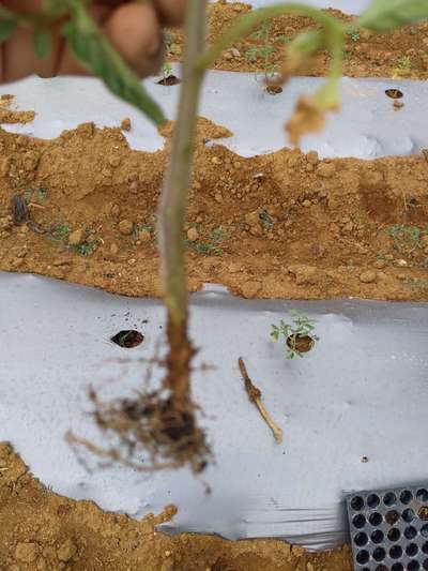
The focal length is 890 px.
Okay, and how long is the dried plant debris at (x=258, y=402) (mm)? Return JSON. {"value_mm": 196}
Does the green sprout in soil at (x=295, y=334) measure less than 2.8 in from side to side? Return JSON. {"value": false}
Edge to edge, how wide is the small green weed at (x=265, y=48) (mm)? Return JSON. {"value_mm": 110}
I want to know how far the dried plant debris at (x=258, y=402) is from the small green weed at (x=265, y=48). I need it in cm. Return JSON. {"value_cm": 111.3}
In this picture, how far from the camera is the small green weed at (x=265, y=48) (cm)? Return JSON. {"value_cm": 251.8}
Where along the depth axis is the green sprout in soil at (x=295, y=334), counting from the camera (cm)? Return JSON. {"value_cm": 195.5}
